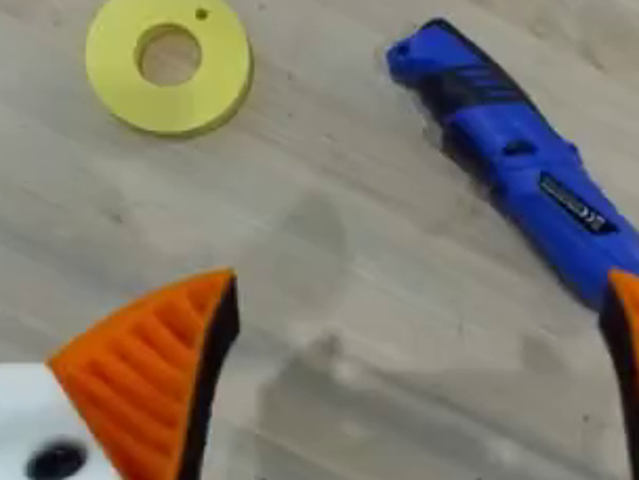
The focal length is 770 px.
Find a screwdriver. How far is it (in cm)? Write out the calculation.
Position in the image: (516, 163)
Opposite edges: (489, 192), (558, 134)
Span in pixels = sqrt((558 - 489)^2 + (192 - 134)^2) = 90 px
Actual span ≈ 5.0 cm
Depth = focal length * actual span / span in pixels = 770 * 5.0 / 90 = 42.8 cm
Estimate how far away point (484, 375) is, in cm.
44.5
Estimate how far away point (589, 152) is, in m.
0.471
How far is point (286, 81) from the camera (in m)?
0.453
